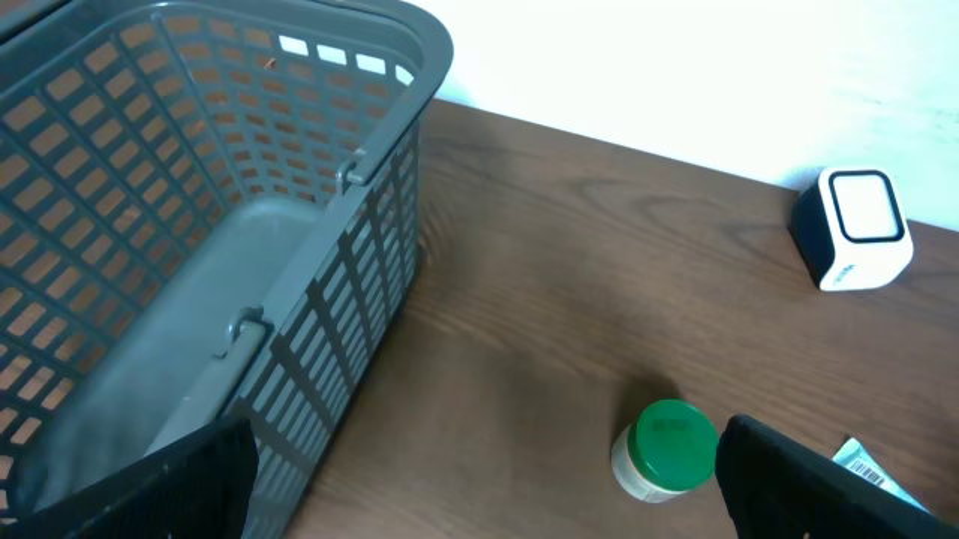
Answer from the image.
Q1. Depth-wise, the grey plastic basket or the green-lidded jar: which comes first? Format: JSON
A1. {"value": "green-lidded jar"}

Q2. Tell me how long the green-lidded jar is, end to end. (in centimetres) Format: JSON
A2. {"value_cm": 9.1}

